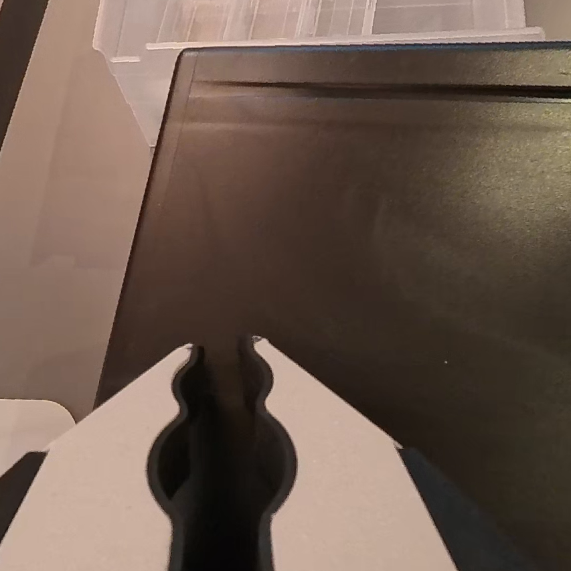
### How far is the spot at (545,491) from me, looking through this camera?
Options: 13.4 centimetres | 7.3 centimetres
13.4 centimetres

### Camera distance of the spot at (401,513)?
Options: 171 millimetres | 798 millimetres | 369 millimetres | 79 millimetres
79 millimetres

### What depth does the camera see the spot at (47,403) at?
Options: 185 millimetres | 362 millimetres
362 millimetres

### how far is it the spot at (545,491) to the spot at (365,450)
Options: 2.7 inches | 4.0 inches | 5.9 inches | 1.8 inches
2.7 inches

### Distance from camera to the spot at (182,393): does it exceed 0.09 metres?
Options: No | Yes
Yes

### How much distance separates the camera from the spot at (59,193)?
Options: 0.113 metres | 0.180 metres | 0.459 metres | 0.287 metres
0.459 metres

